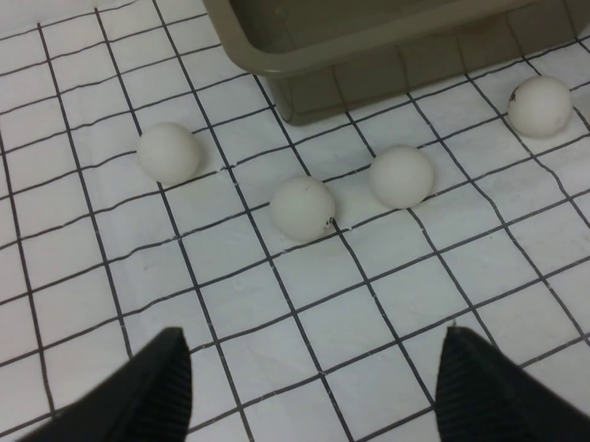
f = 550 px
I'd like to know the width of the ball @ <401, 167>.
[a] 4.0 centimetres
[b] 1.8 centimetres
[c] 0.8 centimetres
a
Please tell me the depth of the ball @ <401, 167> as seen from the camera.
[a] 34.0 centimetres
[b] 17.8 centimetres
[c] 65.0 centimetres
a
